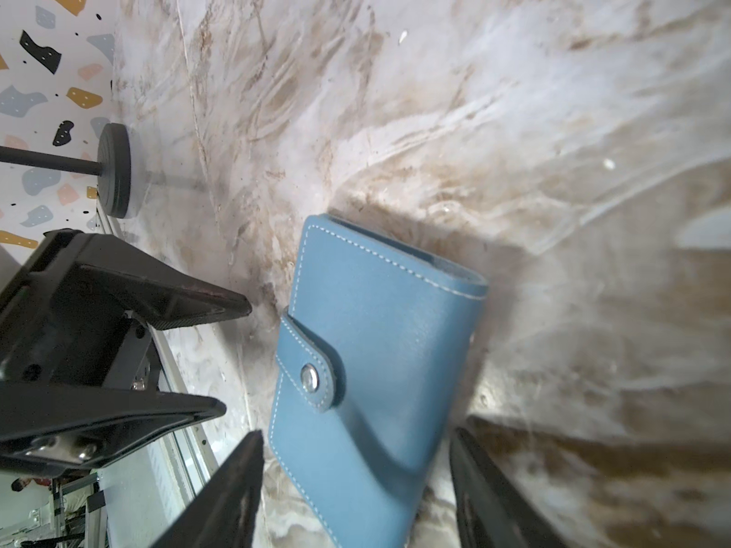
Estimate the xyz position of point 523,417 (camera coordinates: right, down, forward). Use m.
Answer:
(0.042, 0.036, 0.083)

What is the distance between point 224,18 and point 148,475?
430mm

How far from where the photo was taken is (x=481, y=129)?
88mm

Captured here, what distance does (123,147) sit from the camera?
0.361m

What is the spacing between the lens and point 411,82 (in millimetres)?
103

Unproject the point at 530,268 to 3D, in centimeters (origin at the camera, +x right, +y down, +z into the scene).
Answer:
(4.2, -0.1, 8.1)

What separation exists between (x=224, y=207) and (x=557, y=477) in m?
0.207

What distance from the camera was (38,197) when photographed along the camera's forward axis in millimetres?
484

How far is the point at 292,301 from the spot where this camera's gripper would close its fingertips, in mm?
56

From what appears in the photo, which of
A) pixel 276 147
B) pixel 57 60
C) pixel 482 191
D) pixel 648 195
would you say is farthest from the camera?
pixel 57 60

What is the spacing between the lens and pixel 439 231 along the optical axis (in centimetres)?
9.8

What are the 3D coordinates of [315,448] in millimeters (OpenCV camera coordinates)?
(-20, 63, 118)

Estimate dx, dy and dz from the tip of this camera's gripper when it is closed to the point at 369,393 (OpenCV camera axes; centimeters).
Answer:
(0.5, -1.4, 0.2)

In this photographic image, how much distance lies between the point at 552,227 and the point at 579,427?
0.149 feet

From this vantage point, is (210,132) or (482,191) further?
(210,132)

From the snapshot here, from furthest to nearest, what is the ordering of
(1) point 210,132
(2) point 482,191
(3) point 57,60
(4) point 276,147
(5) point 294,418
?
(3) point 57,60, (1) point 210,132, (4) point 276,147, (5) point 294,418, (2) point 482,191

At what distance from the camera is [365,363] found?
97 mm

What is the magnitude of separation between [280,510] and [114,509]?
1.785 feet

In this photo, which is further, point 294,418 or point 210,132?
point 210,132

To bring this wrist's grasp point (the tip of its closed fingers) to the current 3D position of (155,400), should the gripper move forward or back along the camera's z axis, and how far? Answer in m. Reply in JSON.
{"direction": "forward", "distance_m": 0.029}

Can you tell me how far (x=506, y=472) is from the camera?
87mm

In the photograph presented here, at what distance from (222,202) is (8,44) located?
49.0 centimetres

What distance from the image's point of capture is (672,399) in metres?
0.065

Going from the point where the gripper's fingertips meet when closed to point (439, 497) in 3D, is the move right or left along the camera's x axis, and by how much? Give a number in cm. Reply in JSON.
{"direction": "right", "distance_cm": 2.8}

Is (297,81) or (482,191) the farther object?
(297,81)

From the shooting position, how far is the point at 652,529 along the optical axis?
6.8 cm

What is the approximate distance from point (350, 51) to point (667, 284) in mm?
122
